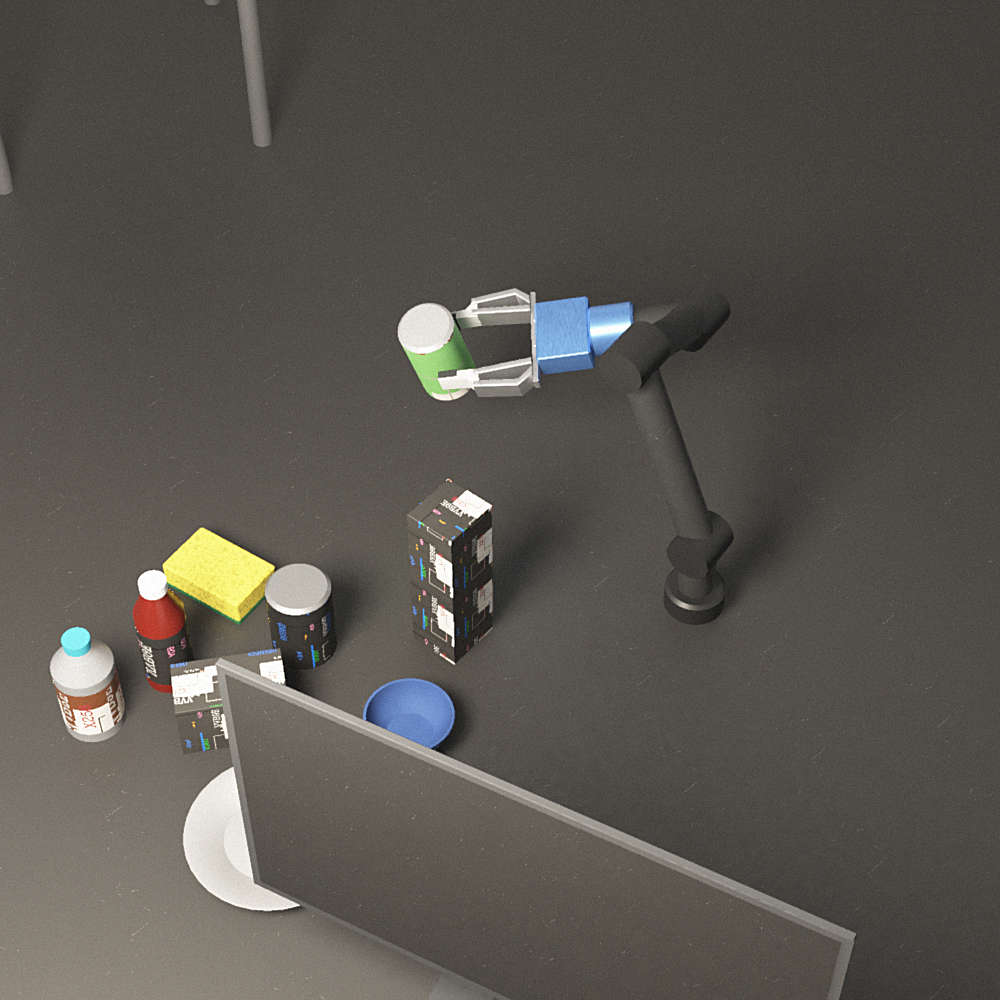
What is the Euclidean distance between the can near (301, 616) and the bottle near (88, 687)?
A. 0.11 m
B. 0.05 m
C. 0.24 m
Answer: C.
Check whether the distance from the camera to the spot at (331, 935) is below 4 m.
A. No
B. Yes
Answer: B.
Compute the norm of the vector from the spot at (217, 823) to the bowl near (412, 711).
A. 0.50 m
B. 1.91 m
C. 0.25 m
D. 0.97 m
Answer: C.
